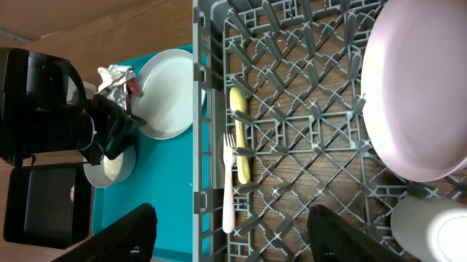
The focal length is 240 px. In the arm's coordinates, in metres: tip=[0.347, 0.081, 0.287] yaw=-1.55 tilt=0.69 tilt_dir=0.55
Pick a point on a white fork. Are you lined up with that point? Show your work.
White fork: at (228, 181)
Going straight down, the gripper lands at: (306, 179)
Gap right in the image ≈ -0.118 m
Gap up in the image ≈ -0.005 m
Image right, in the arm's axes = (cos(yaw), sin(yaw)) = (cos(-1.55), sin(-1.55)) = (0.021, -1.000)
Image up, in the arm's axes = (-sin(yaw), cos(yaw)) = (1.000, 0.021)
Move = gap right × image right + gap up × image up = -0.118 × (0.021, -1.000) + (-0.005) × (1.000, 0.021) = (-0.007, 0.118) m
Target = tip + move = (0.347, 0.081) + (-0.007, 0.118) = (0.340, 0.199) m
Length of the move = √((-0.007)² + 0.118²) = 0.118 m
Lined up (within 0.02 m)? 0.118 ≥ 0.02, so no
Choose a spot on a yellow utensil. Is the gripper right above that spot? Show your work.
Yellow utensil: at (239, 138)
Going straight down, the gripper lands at: (306, 179)
Gap right in the image ≈ -0.098 m
Gap up in the image ≈ 0.064 m
Image right, in the arm's axes = (cos(yaw), sin(yaw)) = (cos(-1.55), sin(-1.55)) = (0.021, -1.000)
Image up, in the arm's axes = (-sin(yaw), cos(yaw)) = (1.000, 0.021)
Move = gap right × image right + gap up × image up = -0.098 × (0.021, -1.000) + 0.064 × (1.000, 0.021) = (0.062, 0.099) m
Target = tip + move = (0.347, 0.081) + (0.062, 0.099) = (0.409, 0.180) m
Length of the move = √(0.062² + 0.099²) = 0.117 m
Lined up (within 0.02 m)? 0.117 ≥ 0.02, so no
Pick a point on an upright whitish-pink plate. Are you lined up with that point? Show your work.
Upright whitish-pink plate: at (416, 86)
Going straight down, the gripper lands at: (306, 179)
Gap right in the image ≈ 0.122 m
Gap up in the image ≈ 0.100 m
Image right, in the arm's axes = (cos(yaw), sin(yaw)) = (cos(-1.55), sin(-1.55)) = (0.021, -1.000)
Image up, in the arm's axes = (-sin(yaw), cos(yaw)) = (1.000, 0.021)
Move = gap right × image right + gap up × image up = 0.122 × (0.021, -1.000) + 0.100 × (1.000, 0.021) = (0.103, -0.120) m
Target = tip + move = (0.347, 0.081) + (0.103, -0.120) = (0.450, -0.039) m
Length of the move = √(0.103² + (-0.120)²) = 0.158 m
Lined up (within 0.02 m)? 0.158 ≥ 0.02, so no
